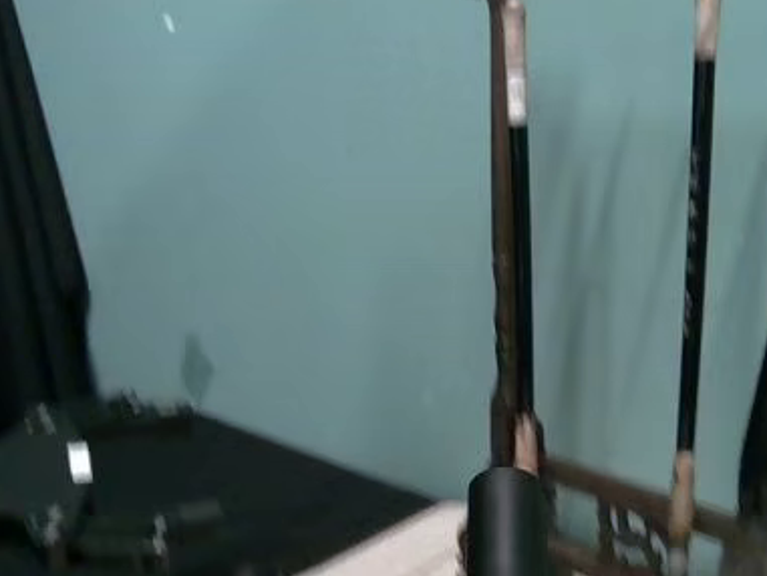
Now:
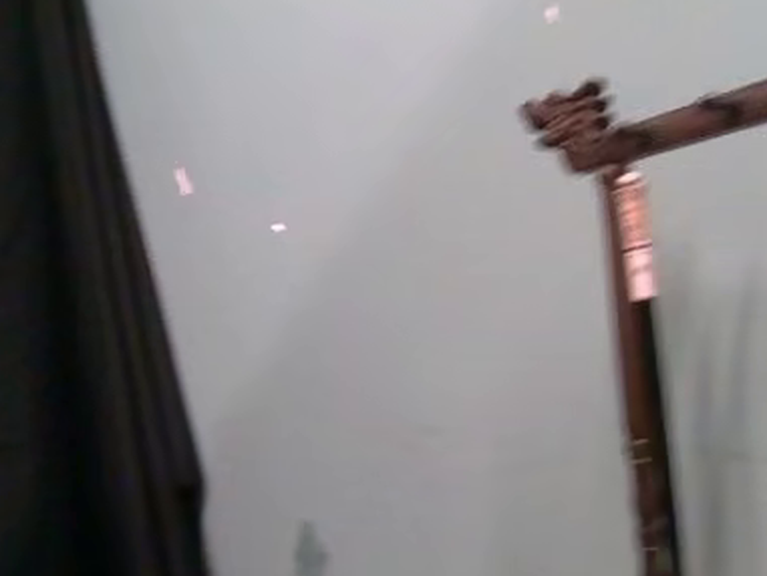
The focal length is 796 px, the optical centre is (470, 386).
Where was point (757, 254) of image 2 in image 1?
[635, 95]
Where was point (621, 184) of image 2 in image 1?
[505, 4]
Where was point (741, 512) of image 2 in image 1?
[596, 338]
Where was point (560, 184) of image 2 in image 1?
[459, 4]
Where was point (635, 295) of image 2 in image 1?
[511, 119]
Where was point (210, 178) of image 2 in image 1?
out of view
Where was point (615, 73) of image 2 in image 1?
out of view
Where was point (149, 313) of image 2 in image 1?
[24, 105]
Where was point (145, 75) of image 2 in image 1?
out of view
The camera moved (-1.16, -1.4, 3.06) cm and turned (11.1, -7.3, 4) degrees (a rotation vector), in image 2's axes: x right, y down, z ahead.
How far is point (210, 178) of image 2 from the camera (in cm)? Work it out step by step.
Match in image 1: out of view, so can't triangulate
Estimated depth ≈ 80.8 cm
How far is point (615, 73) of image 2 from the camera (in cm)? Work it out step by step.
Match in image 1: out of view, so can't triangulate
Estimated depth ≈ 44.8 cm
